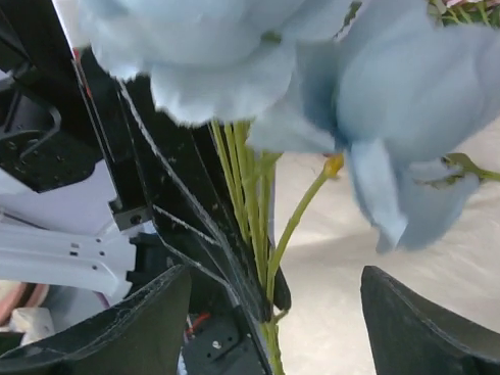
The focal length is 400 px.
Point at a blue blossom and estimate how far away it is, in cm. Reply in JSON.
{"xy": [390, 96], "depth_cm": 9.1}
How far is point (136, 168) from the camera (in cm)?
20.4
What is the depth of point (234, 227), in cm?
17.0
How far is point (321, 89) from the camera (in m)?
0.098
